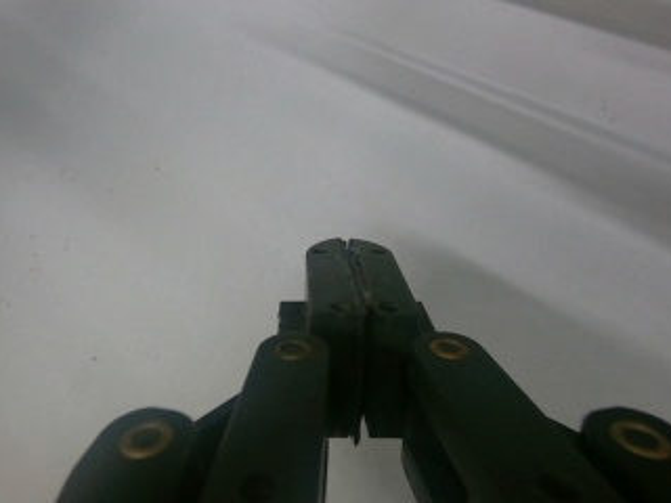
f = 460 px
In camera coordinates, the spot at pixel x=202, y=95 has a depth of 0.233 meters.
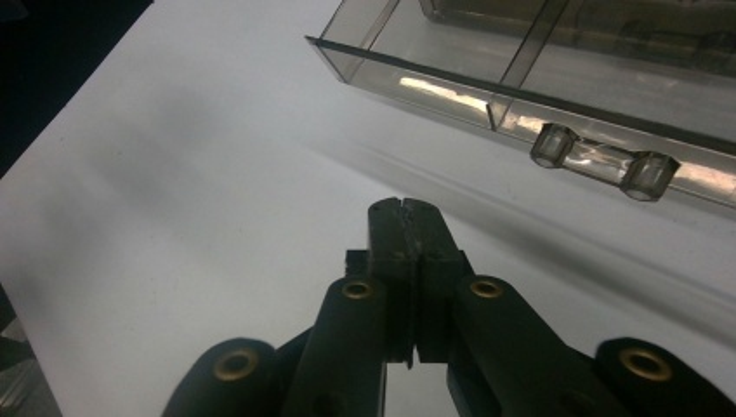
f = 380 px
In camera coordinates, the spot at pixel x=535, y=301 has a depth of 0.140 meters.
